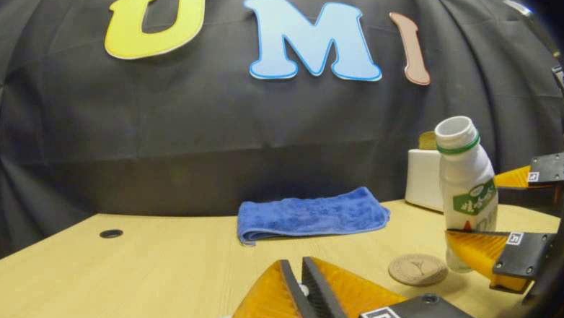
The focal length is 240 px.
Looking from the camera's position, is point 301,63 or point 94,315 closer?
point 94,315

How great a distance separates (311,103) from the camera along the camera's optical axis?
0.596 metres

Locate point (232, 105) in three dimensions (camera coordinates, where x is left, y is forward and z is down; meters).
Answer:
(0.122, 0.563, -0.156)

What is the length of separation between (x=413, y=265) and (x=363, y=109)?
48.1 cm

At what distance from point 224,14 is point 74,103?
21.10 inches

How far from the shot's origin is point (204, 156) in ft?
1.831

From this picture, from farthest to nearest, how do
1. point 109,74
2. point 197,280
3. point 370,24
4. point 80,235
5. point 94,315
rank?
point 370,24 → point 109,74 → point 80,235 → point 197,280 → point 94,315

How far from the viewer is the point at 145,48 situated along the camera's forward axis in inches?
19.27

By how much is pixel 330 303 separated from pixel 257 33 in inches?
27.06

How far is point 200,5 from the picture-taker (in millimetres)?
523

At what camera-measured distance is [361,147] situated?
0.631 metres

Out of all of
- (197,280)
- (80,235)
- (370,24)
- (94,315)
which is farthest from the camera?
(370,24)

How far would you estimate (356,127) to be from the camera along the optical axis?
2.038 feet

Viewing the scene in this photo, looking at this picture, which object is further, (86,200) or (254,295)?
(86,200)

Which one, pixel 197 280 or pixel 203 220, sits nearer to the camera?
pixel 197 280

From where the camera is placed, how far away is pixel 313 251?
0.383 meters

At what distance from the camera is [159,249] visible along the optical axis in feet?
1.226

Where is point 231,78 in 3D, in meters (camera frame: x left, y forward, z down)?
(0.123, 0.558, -0.239)

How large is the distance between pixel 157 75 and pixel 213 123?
218mm

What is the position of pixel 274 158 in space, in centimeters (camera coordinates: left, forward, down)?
(1.9, 59.6, -0.1)

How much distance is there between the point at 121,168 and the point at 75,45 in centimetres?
50.4

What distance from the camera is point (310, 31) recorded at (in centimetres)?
57.6

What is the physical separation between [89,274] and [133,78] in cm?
54.5
